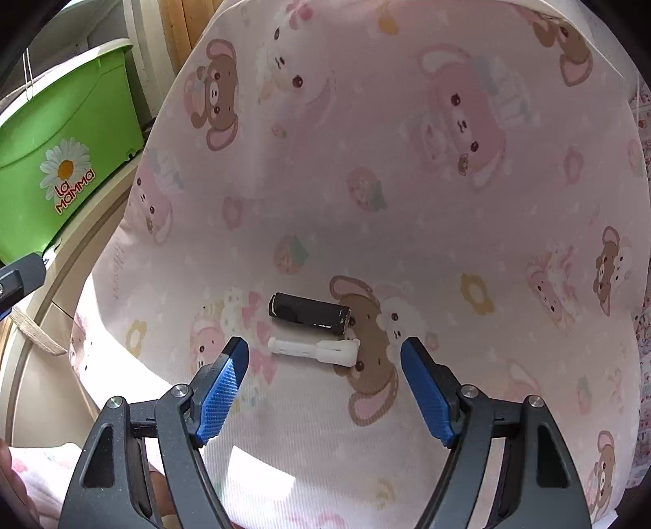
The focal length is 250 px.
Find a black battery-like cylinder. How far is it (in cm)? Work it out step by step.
Pixel: (309, 314)
Edge pixels: (268, 305), (347, 322)
Span in pixels = √((347 − 268)² + (322 − 305)²) = 81 px
True span ≈ 5.1 cm
Distance = focal length × true span ÷ span in pixels = 250 × 5.1 ÷ 81 = 15.7 cm
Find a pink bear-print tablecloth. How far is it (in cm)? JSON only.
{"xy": [407, 204], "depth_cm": 15.5}
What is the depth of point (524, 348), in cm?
13.0
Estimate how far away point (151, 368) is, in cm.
14.1
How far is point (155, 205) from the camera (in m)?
0.180
